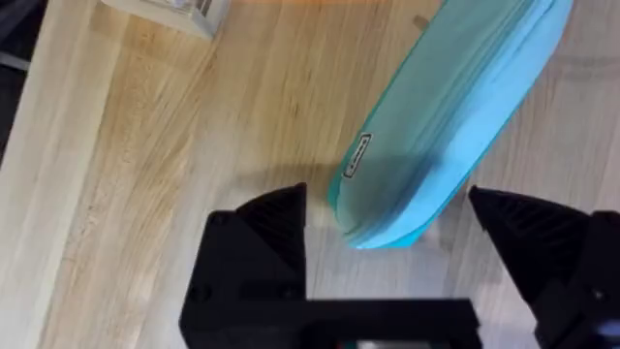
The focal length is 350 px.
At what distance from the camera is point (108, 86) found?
0.323 m

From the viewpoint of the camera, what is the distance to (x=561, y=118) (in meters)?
0.270

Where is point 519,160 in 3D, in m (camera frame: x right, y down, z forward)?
(0.164, -0.014, 0.272)

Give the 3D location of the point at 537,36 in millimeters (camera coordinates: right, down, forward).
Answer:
(125, -77, 192)

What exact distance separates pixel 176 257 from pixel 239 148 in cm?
10.8

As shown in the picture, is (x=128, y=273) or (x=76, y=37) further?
(x=76, y=37)

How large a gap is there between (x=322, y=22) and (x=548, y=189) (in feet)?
0.735

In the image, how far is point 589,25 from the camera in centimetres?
27.2

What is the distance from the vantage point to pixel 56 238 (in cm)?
32.0

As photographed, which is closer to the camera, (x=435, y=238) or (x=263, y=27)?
(x=435, y=238)

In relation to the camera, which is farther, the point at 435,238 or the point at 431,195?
the point at 435,238

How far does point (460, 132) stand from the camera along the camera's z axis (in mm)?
191

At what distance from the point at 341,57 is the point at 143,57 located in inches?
7.05

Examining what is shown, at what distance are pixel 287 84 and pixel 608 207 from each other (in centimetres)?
26.5

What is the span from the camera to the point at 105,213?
315 mm

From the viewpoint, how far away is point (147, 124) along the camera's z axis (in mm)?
316

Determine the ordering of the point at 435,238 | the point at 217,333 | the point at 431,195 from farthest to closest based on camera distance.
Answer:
1. the point at 435,238
2. the point at 431,195
3. the point at 217,333

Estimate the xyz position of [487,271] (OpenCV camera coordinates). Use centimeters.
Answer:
(13.8, 7.2, 27.0)

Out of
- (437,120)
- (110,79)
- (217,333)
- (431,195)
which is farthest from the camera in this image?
(110,79)

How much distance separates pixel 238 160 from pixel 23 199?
0.208 m

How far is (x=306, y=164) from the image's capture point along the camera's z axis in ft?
0.966

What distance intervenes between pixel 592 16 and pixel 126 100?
1.279ft

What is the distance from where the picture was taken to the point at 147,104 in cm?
31.7
